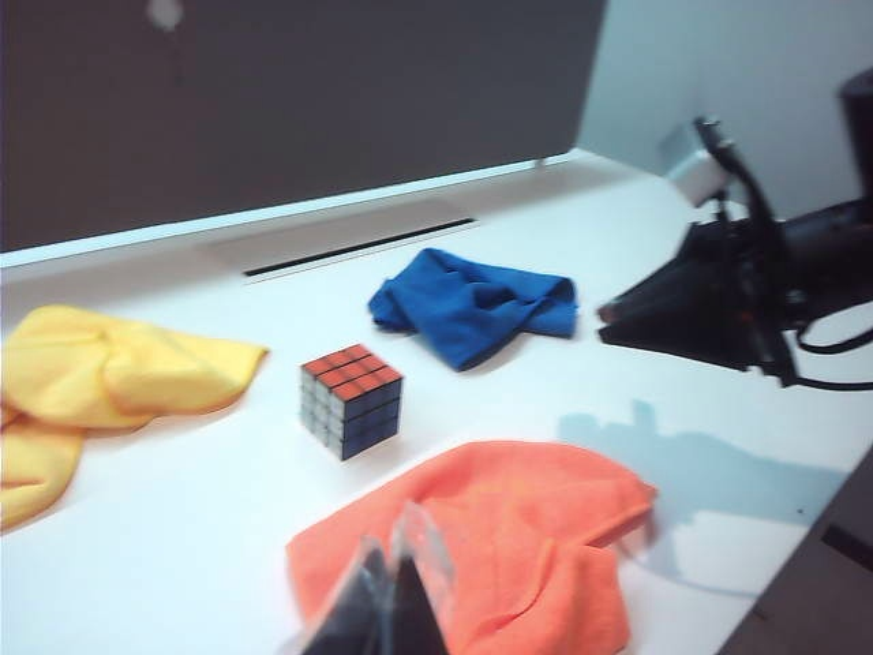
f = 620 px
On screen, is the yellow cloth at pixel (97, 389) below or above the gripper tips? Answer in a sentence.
The yellow cloth at pixel (97, 389) appears above the gripper tips in the image.
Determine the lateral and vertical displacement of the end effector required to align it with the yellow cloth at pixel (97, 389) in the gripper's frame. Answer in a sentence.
It's 0.247 m left and 0.177 m down in the gripper's frame.
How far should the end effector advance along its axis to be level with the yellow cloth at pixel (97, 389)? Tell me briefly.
The yellow cloth at pixel (97, 389) is 0.305 m ahead.
